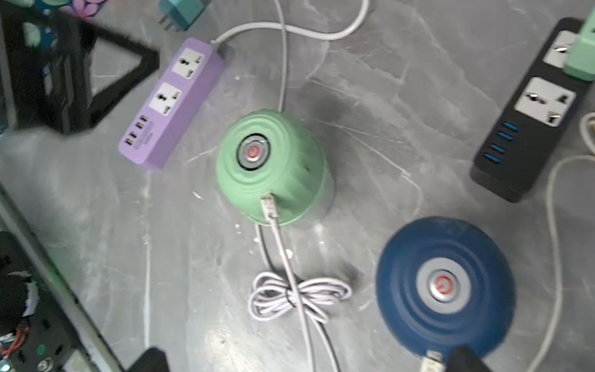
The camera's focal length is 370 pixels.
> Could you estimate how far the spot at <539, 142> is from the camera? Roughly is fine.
Roughly 31 cm.
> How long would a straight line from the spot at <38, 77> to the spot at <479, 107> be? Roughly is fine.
Roughly 36 cm.
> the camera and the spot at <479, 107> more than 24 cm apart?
Yes.
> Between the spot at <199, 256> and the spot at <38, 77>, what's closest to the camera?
The spot at <38, 77>.
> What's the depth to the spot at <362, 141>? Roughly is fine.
Roughly 39 cm.
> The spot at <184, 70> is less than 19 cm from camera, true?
No.
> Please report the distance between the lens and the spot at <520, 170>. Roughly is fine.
Roughly 30 cm.
